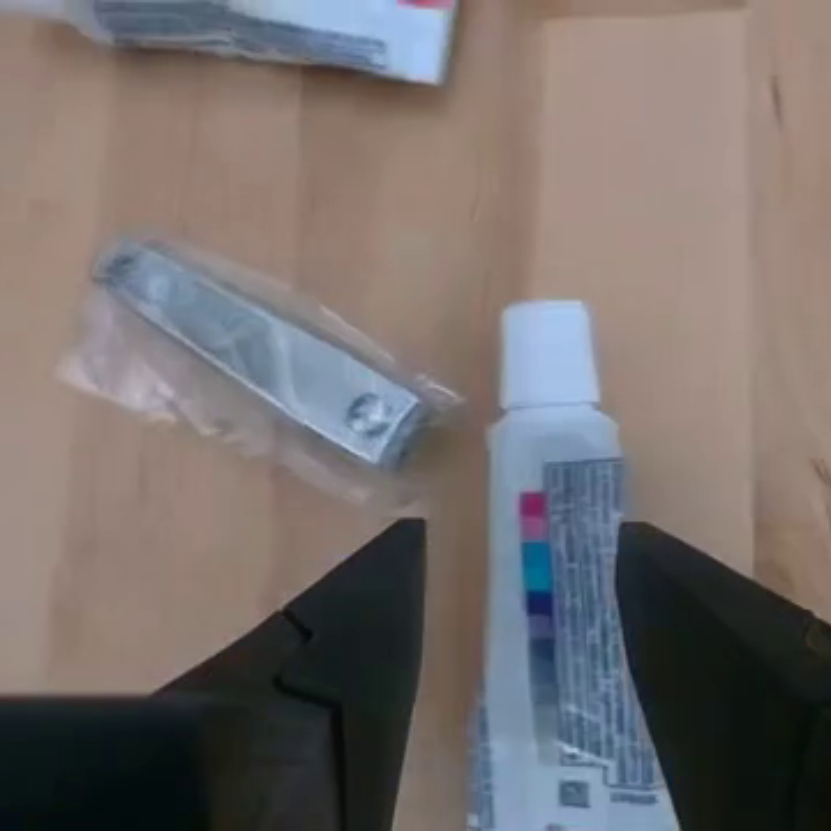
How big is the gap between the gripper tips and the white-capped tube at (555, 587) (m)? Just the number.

0.014

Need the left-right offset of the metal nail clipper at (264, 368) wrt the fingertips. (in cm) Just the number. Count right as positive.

-4.8

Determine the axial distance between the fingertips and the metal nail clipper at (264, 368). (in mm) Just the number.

37

